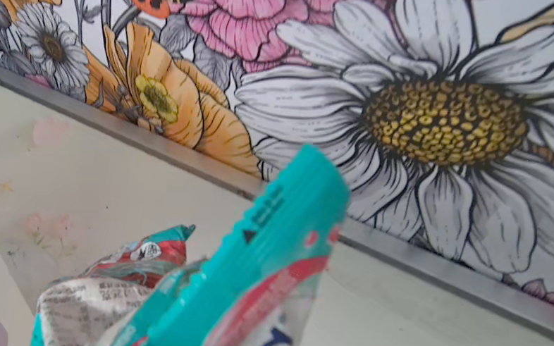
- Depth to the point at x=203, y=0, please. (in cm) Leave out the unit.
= 42.0
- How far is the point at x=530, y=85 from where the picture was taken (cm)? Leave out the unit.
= 36.0
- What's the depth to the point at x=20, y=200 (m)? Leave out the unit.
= 0.491
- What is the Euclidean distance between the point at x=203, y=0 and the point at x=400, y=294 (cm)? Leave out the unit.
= 29.4
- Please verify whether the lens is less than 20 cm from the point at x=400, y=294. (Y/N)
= N
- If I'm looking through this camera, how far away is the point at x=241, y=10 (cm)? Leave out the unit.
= 40.9
